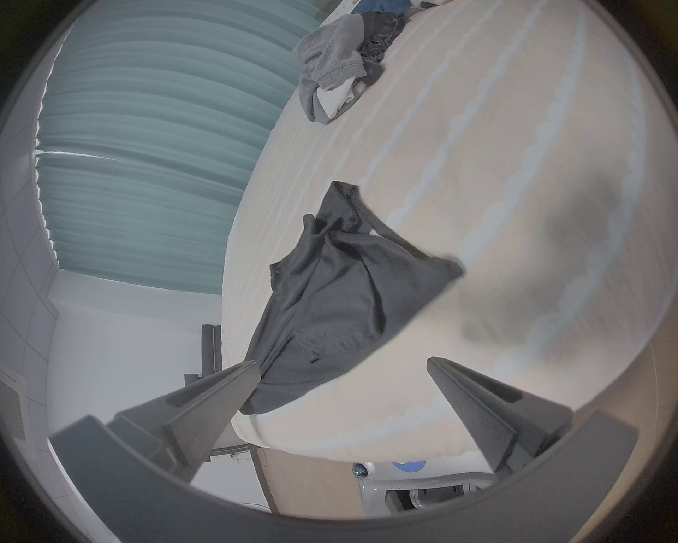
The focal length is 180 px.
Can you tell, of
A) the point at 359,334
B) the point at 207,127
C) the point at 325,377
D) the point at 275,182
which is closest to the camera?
the point at 359,334

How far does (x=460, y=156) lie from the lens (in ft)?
0.41

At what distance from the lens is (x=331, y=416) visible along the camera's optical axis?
0.19 metres

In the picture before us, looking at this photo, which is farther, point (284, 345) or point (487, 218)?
point (284, 345)

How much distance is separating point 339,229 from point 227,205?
1.78 metres

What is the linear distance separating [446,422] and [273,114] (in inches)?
68.19

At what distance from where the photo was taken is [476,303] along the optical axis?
0.353 feet

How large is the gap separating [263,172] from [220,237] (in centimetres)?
135.6

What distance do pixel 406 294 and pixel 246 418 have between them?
686 millimetres

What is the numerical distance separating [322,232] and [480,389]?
194mm

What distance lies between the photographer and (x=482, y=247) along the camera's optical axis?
0.357 feet

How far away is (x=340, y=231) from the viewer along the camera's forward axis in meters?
0.20

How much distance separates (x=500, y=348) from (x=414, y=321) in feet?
0.22

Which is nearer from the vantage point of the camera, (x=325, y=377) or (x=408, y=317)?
(x=408, y=317)

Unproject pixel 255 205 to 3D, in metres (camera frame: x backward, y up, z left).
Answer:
(-0.702, 0.275, 0.346)

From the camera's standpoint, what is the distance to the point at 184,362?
1755 mm

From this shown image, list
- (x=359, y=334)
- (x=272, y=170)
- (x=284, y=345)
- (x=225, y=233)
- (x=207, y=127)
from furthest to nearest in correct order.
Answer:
(x=225, y=233) → (x=207, y=127) → (x=272, y=170) → (x=284, y=345) → (x=359, y=334)

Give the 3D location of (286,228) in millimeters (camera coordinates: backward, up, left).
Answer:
(-380, 92, 111)

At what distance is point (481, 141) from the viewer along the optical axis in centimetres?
10.9

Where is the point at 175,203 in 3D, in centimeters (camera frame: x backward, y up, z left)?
(-126.3, 62.4, 148.7)

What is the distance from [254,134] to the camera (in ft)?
3.77

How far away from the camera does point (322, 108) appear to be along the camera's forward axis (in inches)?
11.56

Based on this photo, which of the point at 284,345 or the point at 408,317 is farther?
the point at 284,345
